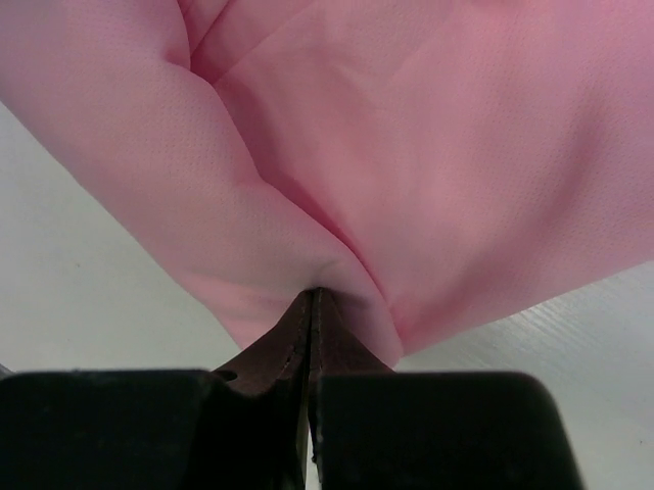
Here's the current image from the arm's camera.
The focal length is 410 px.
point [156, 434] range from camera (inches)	1.2
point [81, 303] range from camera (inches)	7.8
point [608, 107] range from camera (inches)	4.3
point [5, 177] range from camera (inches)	6.9
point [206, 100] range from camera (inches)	5.1
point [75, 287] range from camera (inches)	7.6
